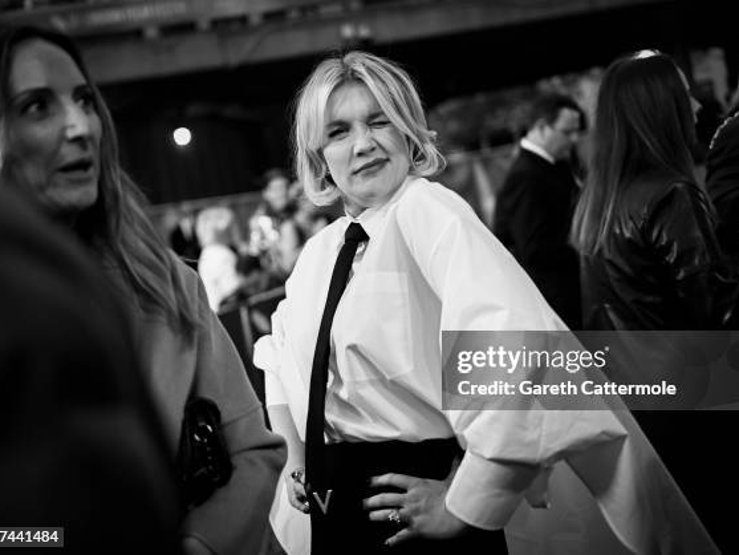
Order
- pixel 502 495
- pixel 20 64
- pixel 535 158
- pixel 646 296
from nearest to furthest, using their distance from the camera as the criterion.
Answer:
pixel 20 64 < pixel 502 495 < pixel 646 296 < pixel 535 158

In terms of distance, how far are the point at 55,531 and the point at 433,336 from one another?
3.52 ft

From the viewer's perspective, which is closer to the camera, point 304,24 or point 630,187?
point 630,187

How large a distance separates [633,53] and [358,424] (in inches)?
54.5

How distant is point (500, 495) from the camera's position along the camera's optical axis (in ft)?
4.49

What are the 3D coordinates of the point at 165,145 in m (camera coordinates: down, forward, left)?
(-2.07, 13.61, 3.20)

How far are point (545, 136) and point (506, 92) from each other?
9.03 meters

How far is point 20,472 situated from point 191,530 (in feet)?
2.43

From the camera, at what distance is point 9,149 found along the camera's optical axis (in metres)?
1.12

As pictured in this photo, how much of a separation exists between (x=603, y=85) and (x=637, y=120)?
0.54ft

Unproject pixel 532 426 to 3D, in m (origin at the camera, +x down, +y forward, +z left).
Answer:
(0.23, 1.34, -0.25)

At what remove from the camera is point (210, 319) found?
4.41 feet

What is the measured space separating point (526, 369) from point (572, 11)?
1171 cm

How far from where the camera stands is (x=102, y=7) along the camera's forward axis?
1268cm

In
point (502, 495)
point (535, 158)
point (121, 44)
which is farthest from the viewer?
point (121, 44)

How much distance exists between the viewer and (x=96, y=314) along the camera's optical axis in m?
0.52

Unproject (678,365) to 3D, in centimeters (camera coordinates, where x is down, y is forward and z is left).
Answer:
(21, 212, -75)

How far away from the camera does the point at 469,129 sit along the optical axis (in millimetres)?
13087

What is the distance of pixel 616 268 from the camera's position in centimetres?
222

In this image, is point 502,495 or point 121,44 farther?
point 121,44

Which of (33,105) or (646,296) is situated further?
(646,296)

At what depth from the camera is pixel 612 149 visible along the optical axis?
2.26 m

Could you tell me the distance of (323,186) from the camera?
1893mm
